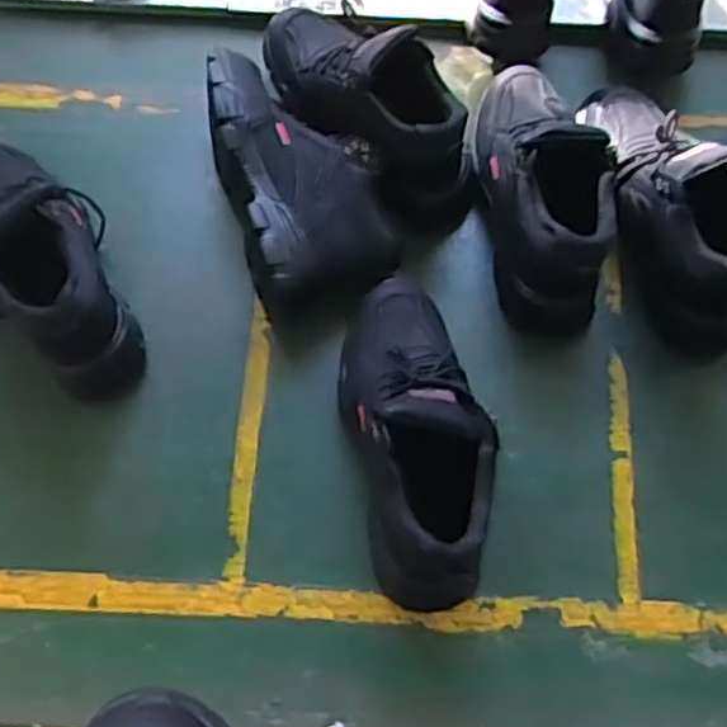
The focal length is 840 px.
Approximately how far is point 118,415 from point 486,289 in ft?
1.351

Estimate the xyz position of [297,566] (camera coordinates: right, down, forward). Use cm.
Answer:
(-6.4, 19.7, 82.3)

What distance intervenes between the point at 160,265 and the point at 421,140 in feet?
1.031

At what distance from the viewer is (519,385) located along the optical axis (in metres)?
0.886

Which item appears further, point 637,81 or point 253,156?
point 637,81

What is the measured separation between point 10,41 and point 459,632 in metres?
0.867

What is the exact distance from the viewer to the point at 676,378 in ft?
2.863

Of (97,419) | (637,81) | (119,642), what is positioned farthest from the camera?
(637,81)

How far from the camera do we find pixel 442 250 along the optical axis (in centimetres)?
93.9

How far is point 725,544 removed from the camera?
79.2 cm

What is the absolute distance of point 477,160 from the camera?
0.925 m

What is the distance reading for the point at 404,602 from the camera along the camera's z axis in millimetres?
780

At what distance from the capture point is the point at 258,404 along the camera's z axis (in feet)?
2.754

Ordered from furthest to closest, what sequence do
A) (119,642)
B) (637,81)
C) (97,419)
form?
(637,81) > (97,419) > (119,642)

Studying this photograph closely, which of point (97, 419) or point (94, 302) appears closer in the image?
point (94, 302)

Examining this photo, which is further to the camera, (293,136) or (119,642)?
(293,136)

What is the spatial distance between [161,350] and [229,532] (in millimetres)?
207

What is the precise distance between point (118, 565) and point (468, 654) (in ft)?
1.091

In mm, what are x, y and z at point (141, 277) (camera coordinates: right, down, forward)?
(-241, -94, 909)

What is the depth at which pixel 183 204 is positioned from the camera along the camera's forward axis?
0.942 m

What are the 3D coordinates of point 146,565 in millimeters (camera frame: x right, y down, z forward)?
(-202, 188, 788)

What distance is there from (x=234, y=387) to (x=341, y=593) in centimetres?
22.8

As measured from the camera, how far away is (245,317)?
881 mm
